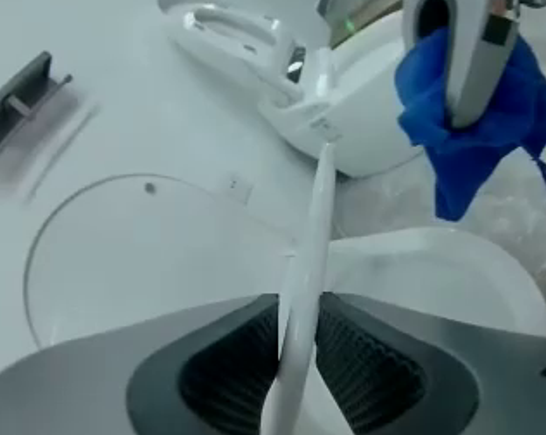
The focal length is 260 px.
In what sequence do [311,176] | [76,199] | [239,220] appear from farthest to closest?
[311,176]
[239,220]
[76,199]

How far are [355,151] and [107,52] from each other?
2.926 ft

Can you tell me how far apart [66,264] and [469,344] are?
42.0 centimetres

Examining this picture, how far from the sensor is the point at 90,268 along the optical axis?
0.336 m

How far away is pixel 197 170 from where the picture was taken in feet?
2.518

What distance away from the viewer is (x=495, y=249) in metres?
0.272

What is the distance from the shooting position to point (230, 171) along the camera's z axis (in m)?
0.842

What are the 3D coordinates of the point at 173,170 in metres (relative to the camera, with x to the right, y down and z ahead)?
(-0.285, -0.128, 0.720)

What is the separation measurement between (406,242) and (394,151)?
627mm

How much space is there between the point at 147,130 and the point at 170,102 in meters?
0.127

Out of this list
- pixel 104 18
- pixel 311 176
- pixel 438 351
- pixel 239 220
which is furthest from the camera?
pixel 311 176

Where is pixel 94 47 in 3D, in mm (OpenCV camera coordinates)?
(-549, -473, 595)

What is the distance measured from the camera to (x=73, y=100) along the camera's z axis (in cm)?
55.7

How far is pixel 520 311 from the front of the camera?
0.755 feet

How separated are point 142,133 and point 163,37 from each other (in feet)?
1.312

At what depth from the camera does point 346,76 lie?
0.885m

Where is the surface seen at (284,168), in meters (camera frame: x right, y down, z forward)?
(0.042, -0.190, 1.003)

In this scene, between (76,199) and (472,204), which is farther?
(472,204)

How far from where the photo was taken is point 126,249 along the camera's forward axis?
0.368 m

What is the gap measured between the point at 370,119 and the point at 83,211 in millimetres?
787

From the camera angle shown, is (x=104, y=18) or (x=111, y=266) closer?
(x=111, y=266)

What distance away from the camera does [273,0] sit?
1.257 m

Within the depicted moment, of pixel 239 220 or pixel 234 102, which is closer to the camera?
pixel 239 220
